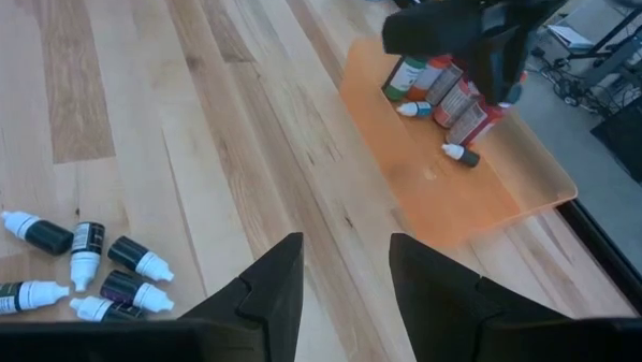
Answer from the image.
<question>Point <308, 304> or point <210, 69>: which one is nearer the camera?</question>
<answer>point <308, 304></answer>
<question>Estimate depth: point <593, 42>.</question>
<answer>about 280 cm</answer>
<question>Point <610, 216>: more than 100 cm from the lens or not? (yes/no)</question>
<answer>yes</answer>
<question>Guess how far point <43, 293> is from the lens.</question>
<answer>about 22 cm</answer>
